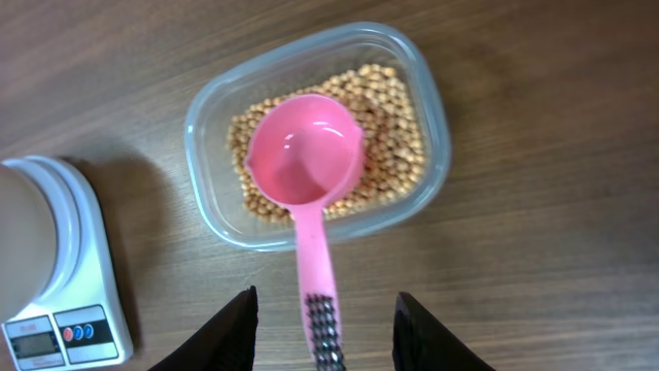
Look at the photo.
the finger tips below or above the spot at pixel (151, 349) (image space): above
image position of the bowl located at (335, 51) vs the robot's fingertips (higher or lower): higher
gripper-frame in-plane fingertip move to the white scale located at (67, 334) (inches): left: 10.1 and down: 7.8
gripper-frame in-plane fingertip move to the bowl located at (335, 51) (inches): right: 0.2 and up: 2.4
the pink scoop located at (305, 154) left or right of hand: left
